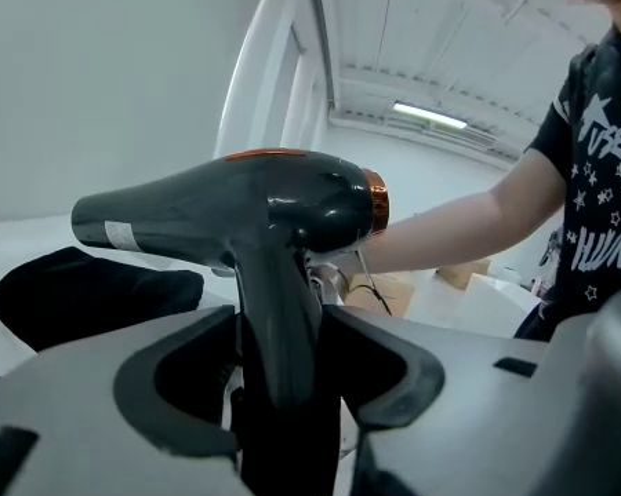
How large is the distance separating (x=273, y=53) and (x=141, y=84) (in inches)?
34.37

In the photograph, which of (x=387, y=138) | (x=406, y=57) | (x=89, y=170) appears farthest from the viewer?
(x=387, y=138)

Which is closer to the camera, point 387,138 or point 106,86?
point 106,86

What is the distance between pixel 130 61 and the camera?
345 millimetres

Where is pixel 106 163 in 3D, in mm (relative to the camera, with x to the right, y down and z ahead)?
(-652, -247, 441)

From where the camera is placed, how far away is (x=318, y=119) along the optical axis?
2.544m

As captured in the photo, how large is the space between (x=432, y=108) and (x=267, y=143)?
2.476m

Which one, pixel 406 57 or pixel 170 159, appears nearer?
pixel 170 159

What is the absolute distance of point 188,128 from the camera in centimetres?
74.7

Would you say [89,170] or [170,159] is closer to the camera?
[89,170]

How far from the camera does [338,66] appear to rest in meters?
1.981

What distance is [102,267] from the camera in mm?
245

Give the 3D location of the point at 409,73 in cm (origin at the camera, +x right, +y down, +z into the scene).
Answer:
(135.9, -211.1, 200.3)

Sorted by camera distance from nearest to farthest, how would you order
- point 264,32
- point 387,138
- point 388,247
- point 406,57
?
1. point 388,247
2. point 264,32
3. point 406,57
4. point 387,138

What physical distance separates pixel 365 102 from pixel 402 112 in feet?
2.096

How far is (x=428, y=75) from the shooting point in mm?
1925

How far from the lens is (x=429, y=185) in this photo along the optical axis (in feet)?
11.044

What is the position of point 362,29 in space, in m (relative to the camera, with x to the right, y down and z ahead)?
(0.647, -2.170, 1.428)

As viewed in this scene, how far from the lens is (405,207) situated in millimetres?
3476

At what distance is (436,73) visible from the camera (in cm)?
184.7

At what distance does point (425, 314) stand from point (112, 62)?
115.81 inches

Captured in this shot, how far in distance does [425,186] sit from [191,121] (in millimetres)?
3708

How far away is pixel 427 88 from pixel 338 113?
165.2 cm
